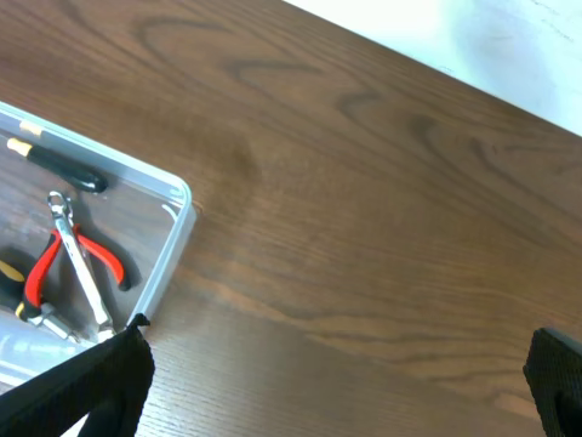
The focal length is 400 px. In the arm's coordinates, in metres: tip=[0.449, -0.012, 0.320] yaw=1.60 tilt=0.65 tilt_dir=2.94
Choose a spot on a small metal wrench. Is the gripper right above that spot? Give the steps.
Small metal wrench: at (57, 202)
Going straight down, the gripper lands at: (283, 312)
Gap right in the image ≈ -0.233 m
Gap up in the image ≈ 0.109 m
Image right, in the arm's axes = (cos(yaw), sin(yaw)) = (cos(1.60), sin(1.60)) = (-0.029, 1.000)
Image up, in the arm's axes = (-sin(yaw), cos(yaw)) = (-1.000, -0.029)
Move = gap right × image right + gap up × image up = -0.233 × (-0.029, 1.000) + 0.109 × (-1.000, -0.029) = (-0.102, -0.236) m
Goal = tip + move = (0.449, -0.012) + (-0.102, -0.236) = (0.347, -0.248) m
Length of the move = √((-0.102)² + (-0.236)²) = 0.257 m
Lined up (within 0.02 m)? 0.257 ≥ 0.02, so no
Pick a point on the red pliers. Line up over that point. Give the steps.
Red pliers: at (33, 285)
Going straight down, the gripper lands at: (283, 312)
Gap right in the image ≈ -0.227 m
Gap up in the image ≈ 0.024 m
Image right, in the arm's axes = (cos(yaw), sin(yaw)) = (cos(1.60), sin(1.60)) = (-0.029, 1.000)
Image up, in the arm's axes = (-sin(yaw), cos(yaw)) = (-1.000, -0.029)
Move = gap right × image right + gap up × image up = -0.227 × (-0.029, 1.000) + 0.024 × (-1.000, -0.029) = (-0.017, -0.228) m
Goal = tip + move = (0.449, -0.012) + (-0.017, -0.228) = (0.432, -0.240) m
Length of the move = √((-0.017)² + (-0.228)²) = 0.229 m
Lined up already (within 0.02 m)? 0.229 ≥ 0.02, so no
